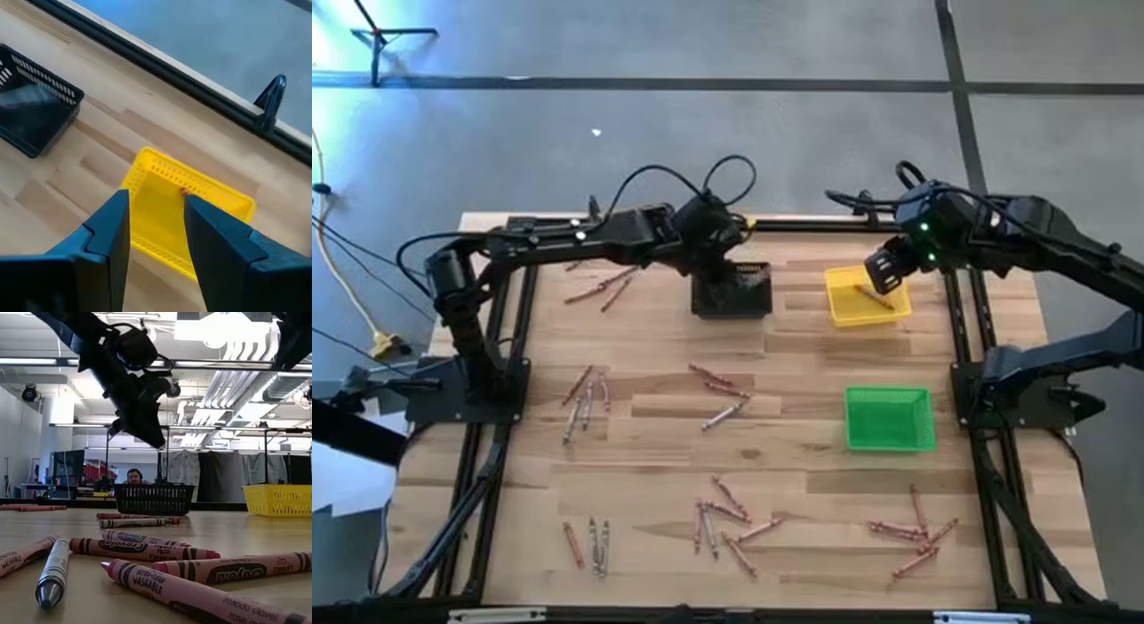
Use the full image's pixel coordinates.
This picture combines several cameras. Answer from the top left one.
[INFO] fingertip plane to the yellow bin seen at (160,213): 23.6cm
